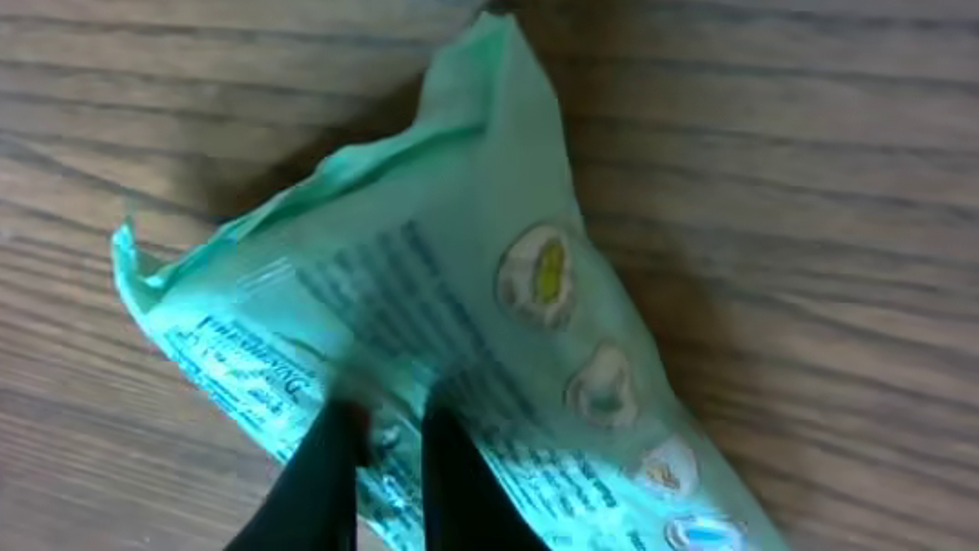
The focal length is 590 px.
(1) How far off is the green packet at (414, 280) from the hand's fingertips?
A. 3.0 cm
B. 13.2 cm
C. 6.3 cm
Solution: A
